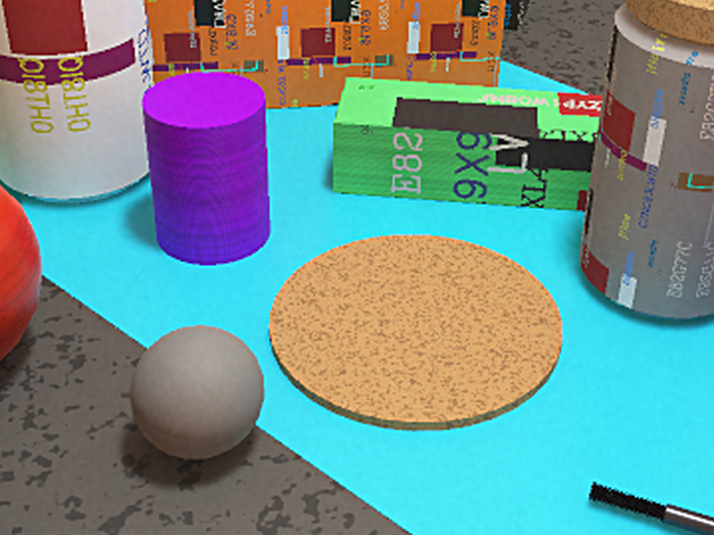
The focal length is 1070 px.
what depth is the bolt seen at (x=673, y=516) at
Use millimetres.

311 mm

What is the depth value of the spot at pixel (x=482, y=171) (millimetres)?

444 mm

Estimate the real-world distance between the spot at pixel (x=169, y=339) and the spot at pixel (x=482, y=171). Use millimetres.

172 mm

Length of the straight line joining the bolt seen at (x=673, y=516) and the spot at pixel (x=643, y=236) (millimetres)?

102 mm

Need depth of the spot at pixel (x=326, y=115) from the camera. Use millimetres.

516 mm

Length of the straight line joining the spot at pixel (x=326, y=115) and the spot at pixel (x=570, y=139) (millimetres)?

135 mm

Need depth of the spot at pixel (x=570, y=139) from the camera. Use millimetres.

430 mm

